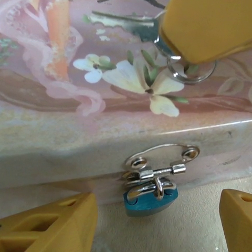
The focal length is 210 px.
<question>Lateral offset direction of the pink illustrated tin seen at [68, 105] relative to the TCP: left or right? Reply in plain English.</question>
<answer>The pink illustrated tin seen at [68, 105]? left.</answer>
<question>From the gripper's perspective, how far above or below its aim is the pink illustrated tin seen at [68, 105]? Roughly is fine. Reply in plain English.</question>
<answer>Offset is 5 cm up.</answer>
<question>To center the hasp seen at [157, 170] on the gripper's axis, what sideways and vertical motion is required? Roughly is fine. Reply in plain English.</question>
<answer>0 cm to the right and 2 cm up in the gripper's frame.</answer>
